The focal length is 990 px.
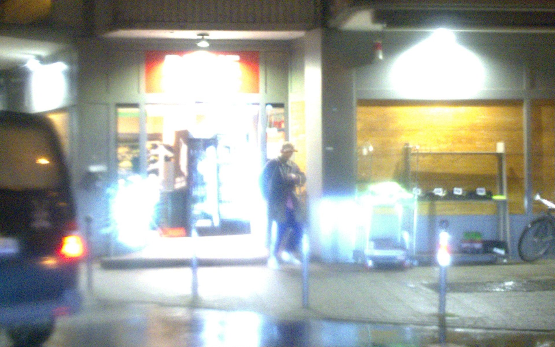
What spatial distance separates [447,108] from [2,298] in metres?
9.26

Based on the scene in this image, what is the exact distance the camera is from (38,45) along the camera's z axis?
15.6m

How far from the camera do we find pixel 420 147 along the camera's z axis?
14.6m

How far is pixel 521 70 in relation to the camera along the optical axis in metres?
15.0

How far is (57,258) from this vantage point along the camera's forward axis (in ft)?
23.5

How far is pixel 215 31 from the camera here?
1503cm

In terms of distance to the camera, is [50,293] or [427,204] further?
[427,204]

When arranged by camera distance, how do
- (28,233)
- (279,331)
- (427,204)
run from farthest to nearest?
(427,204), (279,331), (28,233)

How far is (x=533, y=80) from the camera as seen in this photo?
1496 centimetres

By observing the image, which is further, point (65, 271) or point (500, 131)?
point (500, 131)

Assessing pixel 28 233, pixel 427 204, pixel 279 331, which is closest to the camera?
pixel 28 233

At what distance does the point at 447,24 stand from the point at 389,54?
5.73ft

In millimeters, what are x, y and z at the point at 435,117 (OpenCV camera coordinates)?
(2395, -776, 14824)

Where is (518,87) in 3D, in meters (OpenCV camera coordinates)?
(3.66, -1.24, 14.93)

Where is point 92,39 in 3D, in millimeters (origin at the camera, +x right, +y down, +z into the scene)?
(-2839, -2017, 15370)

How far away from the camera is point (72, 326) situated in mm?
7236

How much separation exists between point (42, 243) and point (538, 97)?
982 cm

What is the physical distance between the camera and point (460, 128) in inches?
585

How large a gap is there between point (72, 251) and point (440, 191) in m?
8.36

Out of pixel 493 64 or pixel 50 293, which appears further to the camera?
pixel 493 64

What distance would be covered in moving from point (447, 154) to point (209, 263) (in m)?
3.90

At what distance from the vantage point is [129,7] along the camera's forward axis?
14.7 m

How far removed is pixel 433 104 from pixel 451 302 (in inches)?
220
